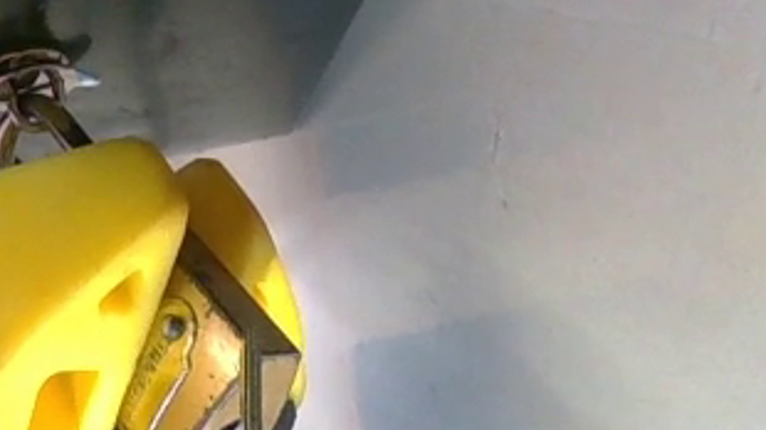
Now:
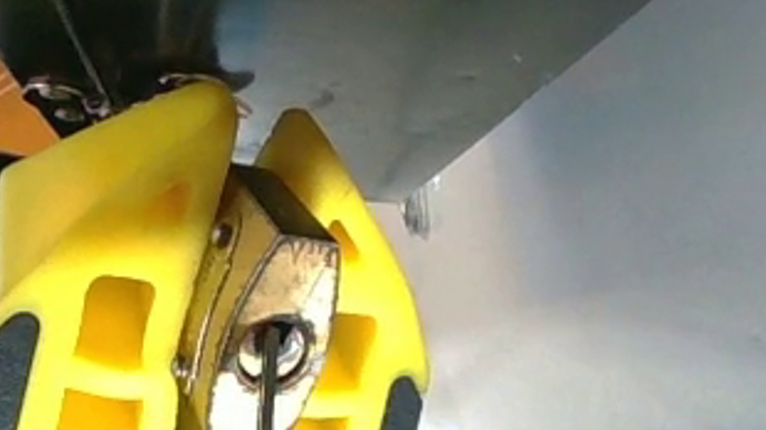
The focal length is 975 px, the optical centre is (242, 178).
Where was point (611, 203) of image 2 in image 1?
[332, 137]
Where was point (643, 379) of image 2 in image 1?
[358, 310]
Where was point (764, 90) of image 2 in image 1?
[433, 48]
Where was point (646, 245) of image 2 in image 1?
[356, 183]
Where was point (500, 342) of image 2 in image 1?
hidden
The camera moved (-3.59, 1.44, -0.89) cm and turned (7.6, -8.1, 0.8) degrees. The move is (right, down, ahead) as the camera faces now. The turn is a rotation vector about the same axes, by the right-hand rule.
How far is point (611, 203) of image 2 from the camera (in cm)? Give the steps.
Match in image 1: (332, 137)
Lens distortion: small
Without the rotation = (332, 137) rotated by (-7.6, 8.1, -0.8) degrees = (475, 265)
Disparity in x = 475 - 611 = -136 px
Pixels from centre = 475 - 242 = 233 px
Depth = (focal length * move right - pixels from centre * move ahead) / disparity = (975 * (-3.59) - 233 * (-0.89)) / (-136) = (-3500.25 - (-207.37)) / (-136) = -3292.88 / (-136) = 24.2 cm
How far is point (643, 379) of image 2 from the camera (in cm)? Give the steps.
Match in image 1: (358, 310)
Lens distortion: small
Without the rotation = (358, 310) rotated by (-7.6, 8.1, -0.8) degrees = (510, 448)
Disparity in x = 510 - 643 = -133 px
Pixels from centre = 510 - 242 = 268 px
Depth = (focal length * move right - pixels from centre * move ahead) / disparity = (975 * (-3.59) - 268 * (-0.89)) / (-133) = (-3500.25 - (-238.52)) / (-133) = -3261.73 / (-133) = 24.5 cm
